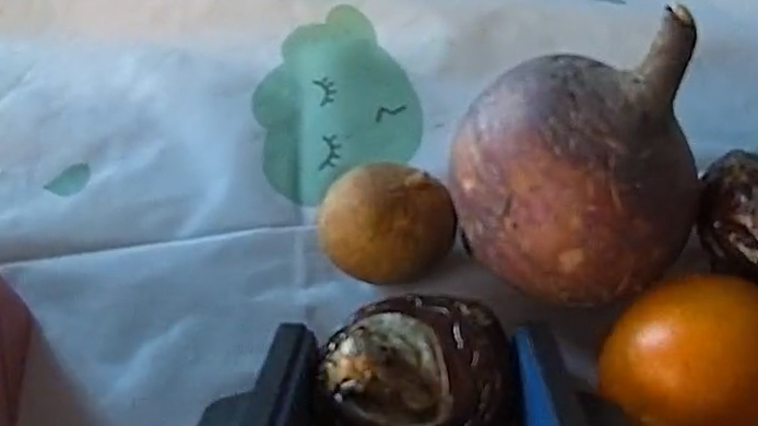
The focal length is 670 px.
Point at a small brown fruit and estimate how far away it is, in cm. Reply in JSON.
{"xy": [383, 219], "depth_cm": 12.4}
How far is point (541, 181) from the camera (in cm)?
10.9
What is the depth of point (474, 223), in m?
0.121
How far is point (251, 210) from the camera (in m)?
0.150
